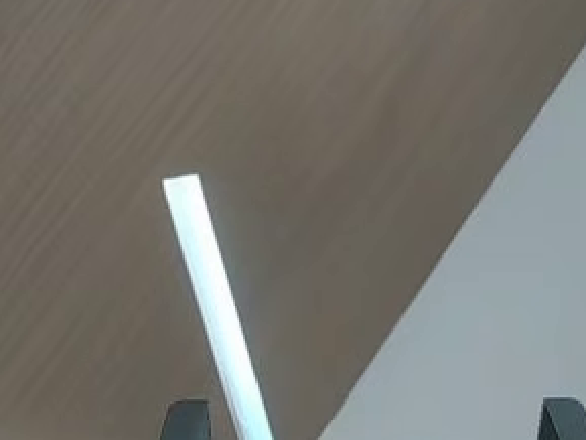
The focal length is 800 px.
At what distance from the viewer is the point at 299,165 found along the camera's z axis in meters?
0.493

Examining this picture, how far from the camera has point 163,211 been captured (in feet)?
1.355

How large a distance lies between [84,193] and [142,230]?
1.96 inches

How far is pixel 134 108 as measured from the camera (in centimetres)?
36.4

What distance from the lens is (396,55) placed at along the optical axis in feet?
1.706

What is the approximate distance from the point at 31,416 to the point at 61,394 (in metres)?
0.019

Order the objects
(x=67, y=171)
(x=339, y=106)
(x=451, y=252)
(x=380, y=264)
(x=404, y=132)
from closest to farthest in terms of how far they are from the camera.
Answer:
(x=67, y=171) → (x=339, y=106) → (x=404, y=132) → (x=380, y=264) → (x=451, y=252)

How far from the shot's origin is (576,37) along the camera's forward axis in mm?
775

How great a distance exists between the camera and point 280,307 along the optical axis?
1.848 ft

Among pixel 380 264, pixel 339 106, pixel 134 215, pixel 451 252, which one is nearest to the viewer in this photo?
pixel 134 215

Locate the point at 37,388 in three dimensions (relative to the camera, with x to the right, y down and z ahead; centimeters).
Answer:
(-12.6, 8.4, 40.1)

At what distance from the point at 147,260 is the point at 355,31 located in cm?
17.9

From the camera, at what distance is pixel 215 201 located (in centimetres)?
44.5

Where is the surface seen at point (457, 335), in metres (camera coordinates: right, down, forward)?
(0.157, 0.111, 0.753)

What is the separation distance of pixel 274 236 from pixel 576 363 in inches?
13.84

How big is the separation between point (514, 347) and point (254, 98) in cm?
42.0

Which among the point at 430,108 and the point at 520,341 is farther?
the point at 520,341

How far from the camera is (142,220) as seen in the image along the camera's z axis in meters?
0.403

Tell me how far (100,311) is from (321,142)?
6.83 inches

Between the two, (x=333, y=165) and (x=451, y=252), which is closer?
(x=333, y=165)

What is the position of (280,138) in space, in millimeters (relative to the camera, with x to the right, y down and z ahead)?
(-6, -46, 464)

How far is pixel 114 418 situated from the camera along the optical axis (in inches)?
18.42
